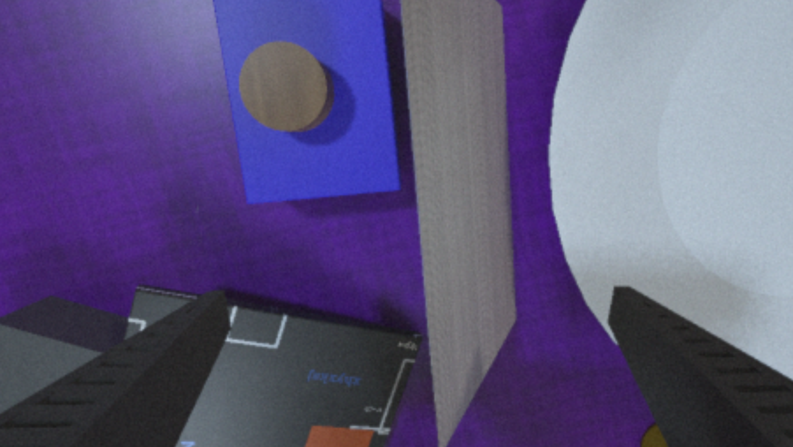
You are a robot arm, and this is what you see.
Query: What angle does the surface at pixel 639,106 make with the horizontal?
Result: ~20°
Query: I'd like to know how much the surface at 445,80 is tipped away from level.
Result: ~65°
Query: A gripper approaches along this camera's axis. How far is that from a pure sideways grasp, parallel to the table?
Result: ~80°
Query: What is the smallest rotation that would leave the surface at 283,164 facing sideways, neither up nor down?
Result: ~90°
